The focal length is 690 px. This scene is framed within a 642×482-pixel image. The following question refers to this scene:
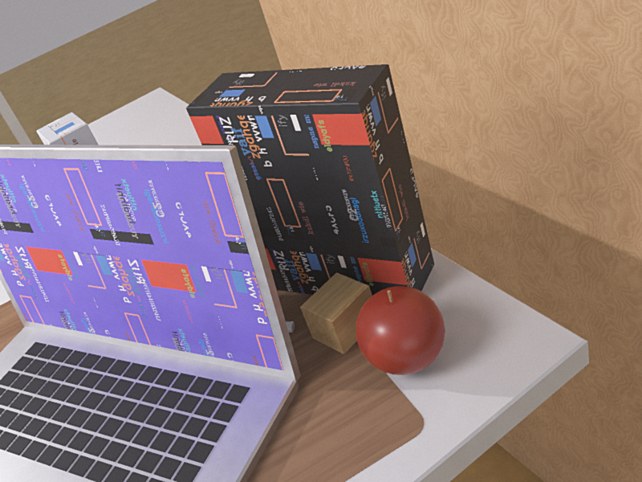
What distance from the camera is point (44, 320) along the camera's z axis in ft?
2.278

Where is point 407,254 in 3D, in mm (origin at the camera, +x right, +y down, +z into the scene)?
(73, 11, 579)

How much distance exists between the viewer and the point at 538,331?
54.5 centimetres

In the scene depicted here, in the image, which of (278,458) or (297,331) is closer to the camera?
(278,458)

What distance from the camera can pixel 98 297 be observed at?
2.056ft

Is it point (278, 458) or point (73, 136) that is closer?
point (278, 458)

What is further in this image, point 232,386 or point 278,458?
point 232,386

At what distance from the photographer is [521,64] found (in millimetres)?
770

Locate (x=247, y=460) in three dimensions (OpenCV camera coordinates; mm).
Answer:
(-54, 162, 509)

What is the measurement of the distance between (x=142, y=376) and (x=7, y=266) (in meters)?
0.186

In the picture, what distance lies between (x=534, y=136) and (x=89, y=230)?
20.49 inches

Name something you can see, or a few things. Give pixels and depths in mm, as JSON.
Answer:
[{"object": "box", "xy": [323, 173], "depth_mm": 541}, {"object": "laptop", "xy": [136, 316], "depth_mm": 614}, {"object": "block", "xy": [336, 312], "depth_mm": 565}]

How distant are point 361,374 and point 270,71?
0.260 metres

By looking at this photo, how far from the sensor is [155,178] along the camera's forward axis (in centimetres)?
50.8

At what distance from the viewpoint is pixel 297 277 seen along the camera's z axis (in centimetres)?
64.4

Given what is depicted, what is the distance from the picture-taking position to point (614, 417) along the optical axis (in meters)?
1.005

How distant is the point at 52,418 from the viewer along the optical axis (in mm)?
599

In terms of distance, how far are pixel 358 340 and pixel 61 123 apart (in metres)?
0.338
